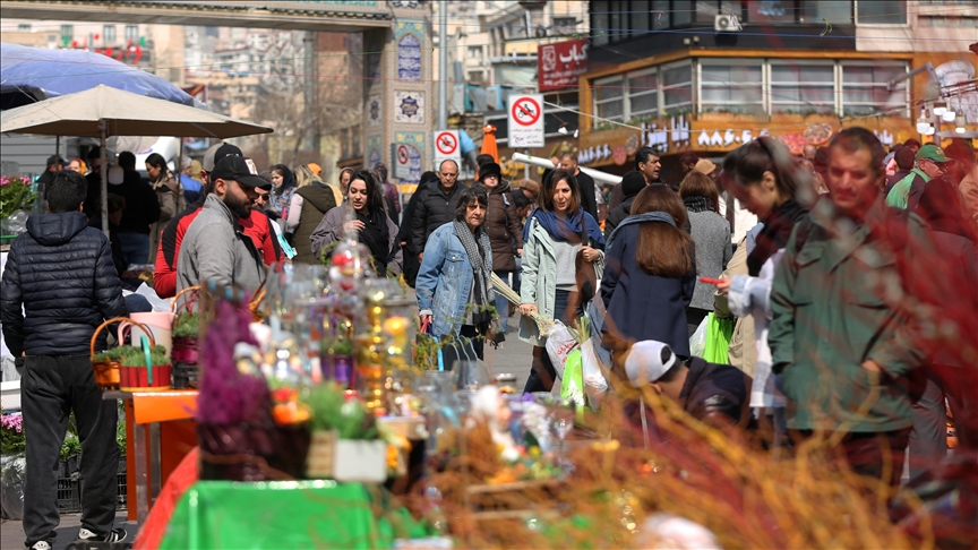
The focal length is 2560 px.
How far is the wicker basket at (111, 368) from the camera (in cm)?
1025.8
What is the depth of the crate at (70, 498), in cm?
1505.5
